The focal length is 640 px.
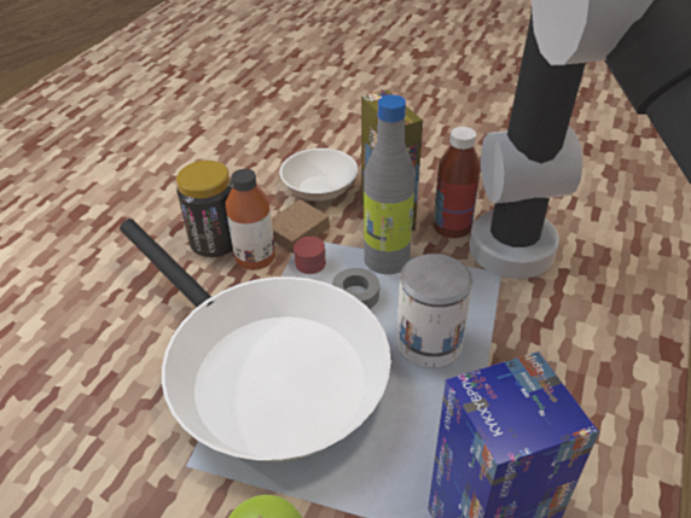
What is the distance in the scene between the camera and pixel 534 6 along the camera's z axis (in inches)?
17.12

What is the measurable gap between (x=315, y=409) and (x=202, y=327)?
0.164 m

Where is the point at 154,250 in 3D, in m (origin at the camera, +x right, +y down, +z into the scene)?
(-0.235, -0.010, 0.777)

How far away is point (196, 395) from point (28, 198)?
49.2 centimetres

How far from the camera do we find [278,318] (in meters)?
0.773

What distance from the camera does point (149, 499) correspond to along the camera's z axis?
2.003ft

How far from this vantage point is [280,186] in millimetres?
977

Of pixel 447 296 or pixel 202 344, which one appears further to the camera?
pixel 202 344

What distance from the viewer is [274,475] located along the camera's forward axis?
628mm

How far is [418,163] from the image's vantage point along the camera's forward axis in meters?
0.817

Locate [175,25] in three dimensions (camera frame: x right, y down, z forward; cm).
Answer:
(-38.7, -53.1, 144.0)

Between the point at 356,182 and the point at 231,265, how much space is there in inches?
9.69

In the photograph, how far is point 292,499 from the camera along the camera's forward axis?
2.002 feet

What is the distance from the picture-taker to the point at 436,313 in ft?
2.151

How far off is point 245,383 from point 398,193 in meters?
0.274
